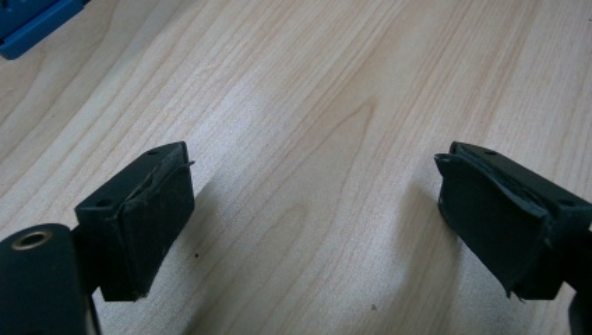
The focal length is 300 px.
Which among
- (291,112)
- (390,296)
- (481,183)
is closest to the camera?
(481,183)

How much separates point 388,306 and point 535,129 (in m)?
0.088

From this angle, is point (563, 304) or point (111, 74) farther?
point (111, 74)

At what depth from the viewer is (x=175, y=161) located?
0.080 m

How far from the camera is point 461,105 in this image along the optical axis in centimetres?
11.8

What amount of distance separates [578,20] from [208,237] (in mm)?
184

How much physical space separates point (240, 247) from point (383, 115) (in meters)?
0.071

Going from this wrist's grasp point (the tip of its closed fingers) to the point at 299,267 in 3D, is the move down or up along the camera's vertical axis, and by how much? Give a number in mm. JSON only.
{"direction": "down", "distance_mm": 35}

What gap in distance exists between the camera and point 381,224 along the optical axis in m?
0.099

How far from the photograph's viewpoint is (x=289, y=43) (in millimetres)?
129

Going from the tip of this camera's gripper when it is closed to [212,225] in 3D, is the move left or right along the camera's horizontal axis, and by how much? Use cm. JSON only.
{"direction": "left", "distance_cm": 3.2}

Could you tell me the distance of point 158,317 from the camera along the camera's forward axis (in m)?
0.087

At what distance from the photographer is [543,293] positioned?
59 mm

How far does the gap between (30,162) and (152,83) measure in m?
0.051

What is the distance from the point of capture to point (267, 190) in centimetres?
10.3

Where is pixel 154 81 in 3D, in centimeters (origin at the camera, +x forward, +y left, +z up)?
(12.1, 5.7, 3.4)

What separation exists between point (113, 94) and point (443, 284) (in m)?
0.135

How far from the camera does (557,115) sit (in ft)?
0.381

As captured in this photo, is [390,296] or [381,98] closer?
[390,296]

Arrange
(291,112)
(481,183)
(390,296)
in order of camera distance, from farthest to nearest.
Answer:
(291,112), (390,296), (481,183)

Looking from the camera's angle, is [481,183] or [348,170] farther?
[348,170]

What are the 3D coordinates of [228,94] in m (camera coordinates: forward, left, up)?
(0.118, 0.027, 0.029)

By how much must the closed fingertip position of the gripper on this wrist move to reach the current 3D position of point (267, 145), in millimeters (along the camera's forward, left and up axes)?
(2, 15, 3)

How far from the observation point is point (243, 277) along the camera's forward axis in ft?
0.301

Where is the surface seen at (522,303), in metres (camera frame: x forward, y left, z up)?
(0.089, -0.067, -0.040)

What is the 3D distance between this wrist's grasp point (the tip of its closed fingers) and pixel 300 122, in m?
0.014
